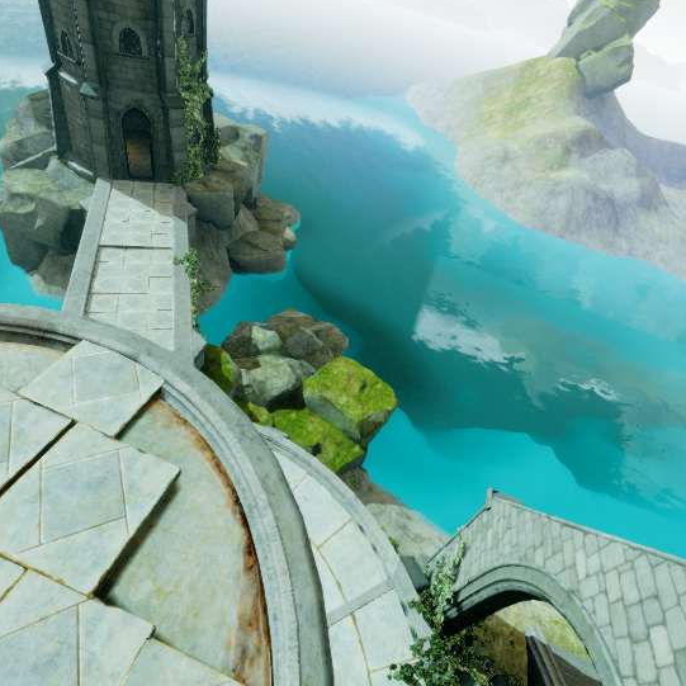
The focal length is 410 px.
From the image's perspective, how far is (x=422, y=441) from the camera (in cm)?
2206

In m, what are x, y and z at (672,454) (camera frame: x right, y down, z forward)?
(21.57, 7.23, 27.03)

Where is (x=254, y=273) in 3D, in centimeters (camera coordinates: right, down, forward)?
(-569, -451, 2578)

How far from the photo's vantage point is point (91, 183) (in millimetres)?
20620

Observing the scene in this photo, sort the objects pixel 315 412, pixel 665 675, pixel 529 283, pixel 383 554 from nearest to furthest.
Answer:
pixel 665 675 → pixel 383 554 → pixel 315 412 → pixel 529 283

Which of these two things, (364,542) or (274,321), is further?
(274,321)

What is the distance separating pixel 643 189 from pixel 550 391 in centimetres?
2848

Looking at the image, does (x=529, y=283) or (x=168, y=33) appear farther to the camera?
(x=529, y=283)

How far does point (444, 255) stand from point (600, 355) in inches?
640

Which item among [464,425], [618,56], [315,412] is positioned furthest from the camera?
[618,56]

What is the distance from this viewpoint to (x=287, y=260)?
29.2 m

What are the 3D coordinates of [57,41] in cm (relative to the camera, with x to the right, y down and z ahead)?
(-1315, -1392, 1792)

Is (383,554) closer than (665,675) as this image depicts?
No

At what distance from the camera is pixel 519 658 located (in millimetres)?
13110

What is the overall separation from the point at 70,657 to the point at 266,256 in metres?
24.2

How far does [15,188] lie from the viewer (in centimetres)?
2020

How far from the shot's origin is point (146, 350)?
12.7 feet

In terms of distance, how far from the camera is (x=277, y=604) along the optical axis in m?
2.76

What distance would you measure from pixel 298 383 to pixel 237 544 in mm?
14177

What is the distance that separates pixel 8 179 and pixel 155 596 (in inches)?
1032

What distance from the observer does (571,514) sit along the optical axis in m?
19.4

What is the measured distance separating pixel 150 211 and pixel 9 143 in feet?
35.2

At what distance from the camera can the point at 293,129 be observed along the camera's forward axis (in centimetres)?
6267
